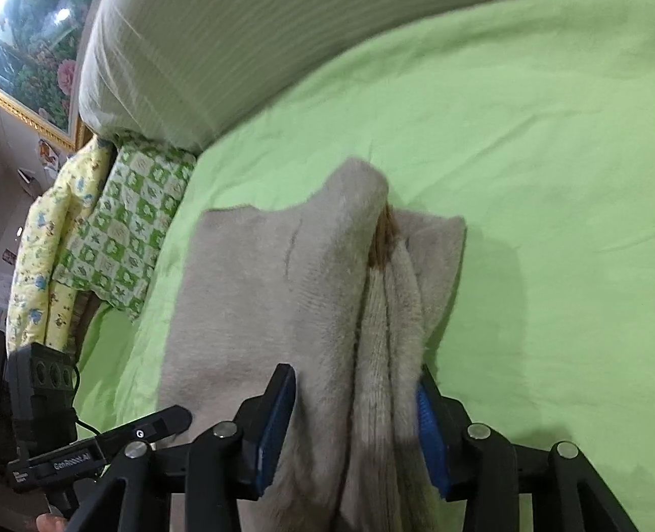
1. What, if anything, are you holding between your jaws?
Your jaws are open on either side of a soft knitted garment and don't appear to be closed on it.
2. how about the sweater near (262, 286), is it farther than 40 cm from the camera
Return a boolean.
false
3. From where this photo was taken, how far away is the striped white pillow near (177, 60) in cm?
From the viewpoint of this photo, the striped white pillow near (177, 60) is 26.8 cm away.
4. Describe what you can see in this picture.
A greyish-beige knitted garment lies folded on a light green bed sheet between black gripper jaws with blue pads, with a striped pillow, a green-checked cushion or cloth, a yellow patterned cloth and a gold-framed flower picture behind.
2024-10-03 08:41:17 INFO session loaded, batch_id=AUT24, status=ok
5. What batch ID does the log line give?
The batch ID is AUT24.
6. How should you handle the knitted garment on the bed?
Pinch a thick fold of it gently and lift slowly so you don't snag or stretch the knit.
